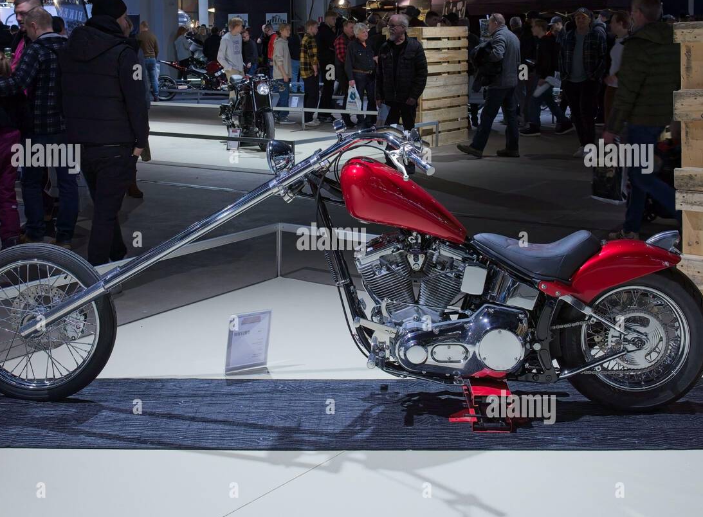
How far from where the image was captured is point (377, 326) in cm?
368

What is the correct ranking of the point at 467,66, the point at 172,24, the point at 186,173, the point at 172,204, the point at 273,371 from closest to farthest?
the point at 273,371 → the point at 172,204 → the point at 186,173 → the point at 467,66 → the point at 172,24

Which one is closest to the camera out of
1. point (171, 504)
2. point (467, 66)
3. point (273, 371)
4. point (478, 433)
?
point (171, 504)

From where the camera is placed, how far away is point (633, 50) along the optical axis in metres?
6.45

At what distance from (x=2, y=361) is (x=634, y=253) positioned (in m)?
2.96

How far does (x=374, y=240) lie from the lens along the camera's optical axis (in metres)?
3.71

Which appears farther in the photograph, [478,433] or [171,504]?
[478,433]

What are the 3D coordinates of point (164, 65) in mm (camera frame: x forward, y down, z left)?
(26366, -5529, 5354)

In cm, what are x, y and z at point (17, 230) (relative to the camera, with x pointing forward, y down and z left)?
(660, -20, 241)

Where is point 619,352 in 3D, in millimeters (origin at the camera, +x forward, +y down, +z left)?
(3733, 380, -1079)

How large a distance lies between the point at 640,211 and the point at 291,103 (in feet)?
31.5

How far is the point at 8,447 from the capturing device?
3504 mm

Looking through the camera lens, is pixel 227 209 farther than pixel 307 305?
No

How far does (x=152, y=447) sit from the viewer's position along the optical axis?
3520mm

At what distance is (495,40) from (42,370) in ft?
26.8

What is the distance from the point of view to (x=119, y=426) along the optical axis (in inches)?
146

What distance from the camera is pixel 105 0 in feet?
18.3

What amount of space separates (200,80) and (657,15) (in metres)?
17.8

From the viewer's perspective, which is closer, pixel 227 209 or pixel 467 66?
pixel 227 209

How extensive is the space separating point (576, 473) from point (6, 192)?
4.78 metres

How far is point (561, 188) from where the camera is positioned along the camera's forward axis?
31.5ft

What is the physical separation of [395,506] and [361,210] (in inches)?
44.7

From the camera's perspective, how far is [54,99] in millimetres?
6381
